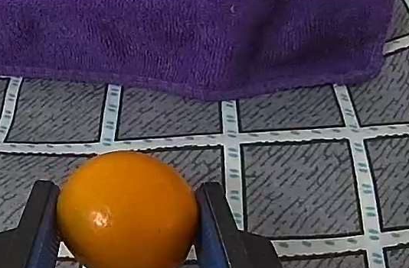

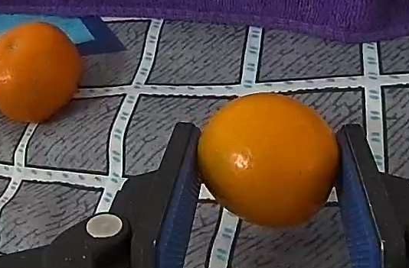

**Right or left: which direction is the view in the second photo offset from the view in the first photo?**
Left

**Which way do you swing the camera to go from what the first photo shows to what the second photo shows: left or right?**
Left

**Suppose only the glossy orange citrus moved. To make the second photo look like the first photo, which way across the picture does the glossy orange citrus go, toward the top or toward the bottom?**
Toward the bottom

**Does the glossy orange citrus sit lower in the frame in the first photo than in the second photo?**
Yes

